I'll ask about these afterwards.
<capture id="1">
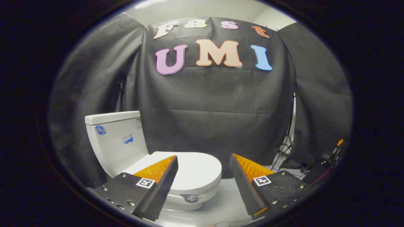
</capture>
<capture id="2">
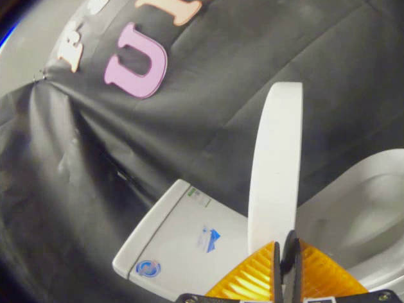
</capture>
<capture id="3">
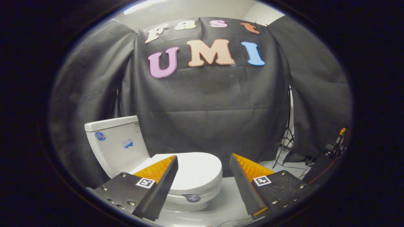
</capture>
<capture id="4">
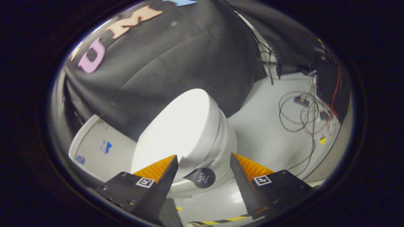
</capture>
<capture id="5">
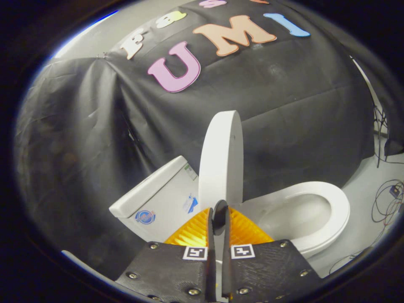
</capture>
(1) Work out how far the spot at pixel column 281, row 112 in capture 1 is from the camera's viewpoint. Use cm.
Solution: 67.7
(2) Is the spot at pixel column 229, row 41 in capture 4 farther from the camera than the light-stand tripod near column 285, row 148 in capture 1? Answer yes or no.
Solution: no
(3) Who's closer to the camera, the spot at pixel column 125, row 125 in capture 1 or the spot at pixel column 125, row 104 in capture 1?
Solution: spot at pixel column 125, row 125 in capture 1
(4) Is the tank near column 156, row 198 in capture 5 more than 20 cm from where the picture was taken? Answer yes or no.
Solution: yes
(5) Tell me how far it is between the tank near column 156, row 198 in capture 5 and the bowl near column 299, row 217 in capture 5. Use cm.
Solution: 47.6
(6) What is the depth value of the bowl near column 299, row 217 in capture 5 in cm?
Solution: 33.9
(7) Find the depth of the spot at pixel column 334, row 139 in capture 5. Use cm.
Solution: 45.3
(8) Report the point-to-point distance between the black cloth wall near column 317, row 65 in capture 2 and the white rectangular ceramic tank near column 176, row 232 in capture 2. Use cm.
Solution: 63.5
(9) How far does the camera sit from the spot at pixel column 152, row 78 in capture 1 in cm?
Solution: 77.9
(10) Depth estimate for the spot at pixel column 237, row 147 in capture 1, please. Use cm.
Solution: 73.2
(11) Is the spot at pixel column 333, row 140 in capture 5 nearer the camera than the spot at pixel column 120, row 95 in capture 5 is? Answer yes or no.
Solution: yes
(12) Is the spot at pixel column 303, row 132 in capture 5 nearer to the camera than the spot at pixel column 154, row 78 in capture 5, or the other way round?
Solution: spot at pixel column 303, row 132 in capture 5
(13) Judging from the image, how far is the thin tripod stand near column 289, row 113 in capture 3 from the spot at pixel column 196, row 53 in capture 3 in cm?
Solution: 102.9
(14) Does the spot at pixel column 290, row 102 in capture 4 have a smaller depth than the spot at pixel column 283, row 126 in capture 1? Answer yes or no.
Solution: yes
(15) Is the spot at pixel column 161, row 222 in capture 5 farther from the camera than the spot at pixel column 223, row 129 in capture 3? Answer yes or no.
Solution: no
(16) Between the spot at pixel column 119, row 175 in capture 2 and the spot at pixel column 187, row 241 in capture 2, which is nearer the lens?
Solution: spot at pixel column 187, row 241 in capture 2
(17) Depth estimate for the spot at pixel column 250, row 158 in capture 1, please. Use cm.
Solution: 74.0
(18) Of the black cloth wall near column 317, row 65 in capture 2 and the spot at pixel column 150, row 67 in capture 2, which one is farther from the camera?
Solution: spot at pixel column 150, row 67 in capture 2
